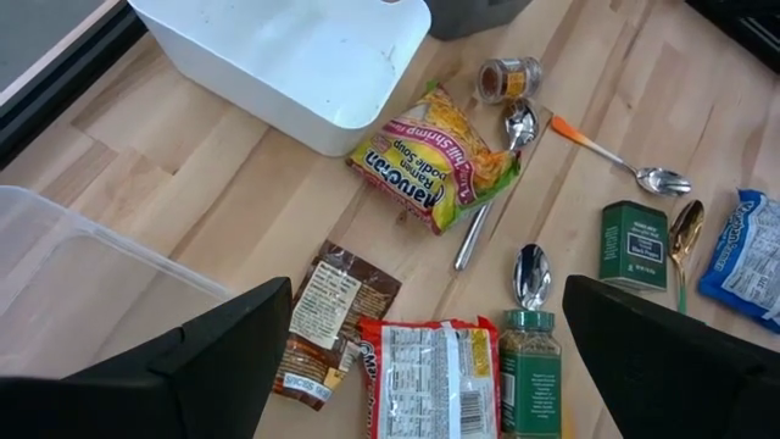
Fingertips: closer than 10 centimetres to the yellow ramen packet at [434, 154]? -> No.
